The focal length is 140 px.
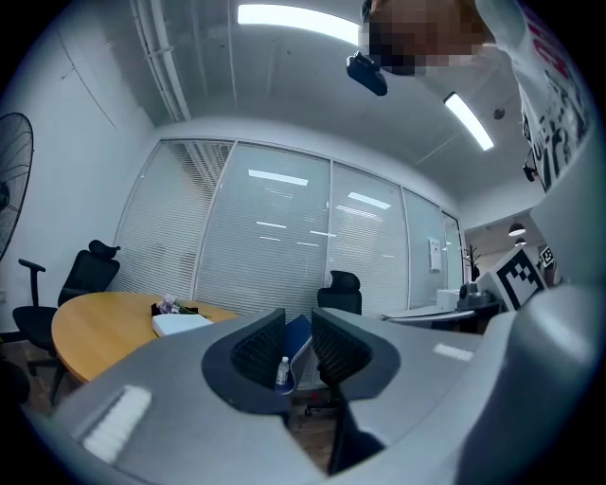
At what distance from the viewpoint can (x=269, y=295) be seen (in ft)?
3.625

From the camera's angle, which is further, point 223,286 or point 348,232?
point 348,232

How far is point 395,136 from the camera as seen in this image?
194.9cm

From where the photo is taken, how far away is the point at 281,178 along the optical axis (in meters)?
1.353

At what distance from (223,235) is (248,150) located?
964 mm

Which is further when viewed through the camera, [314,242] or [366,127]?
[366,127]

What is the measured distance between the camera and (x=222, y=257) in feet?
3.576

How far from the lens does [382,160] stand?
5.724 ft

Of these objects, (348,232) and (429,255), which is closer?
(348,232)

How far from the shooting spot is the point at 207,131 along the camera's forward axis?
4.220 feet

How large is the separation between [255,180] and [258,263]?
0.791 metres

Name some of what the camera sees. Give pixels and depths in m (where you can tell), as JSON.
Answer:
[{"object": "table", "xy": [96, 323]}, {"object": "folder", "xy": [181, 323], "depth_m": 0.474}]

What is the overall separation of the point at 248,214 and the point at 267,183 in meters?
0.367

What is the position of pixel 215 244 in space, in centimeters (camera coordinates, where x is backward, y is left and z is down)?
(-109.8, 69.4, 4.5)

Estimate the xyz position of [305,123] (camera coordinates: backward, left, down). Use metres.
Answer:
(-1.594, -0.093, -1.545)

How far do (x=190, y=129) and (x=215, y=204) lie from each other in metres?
1.201

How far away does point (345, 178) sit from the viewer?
1.515m

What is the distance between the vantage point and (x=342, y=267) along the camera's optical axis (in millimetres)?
1277
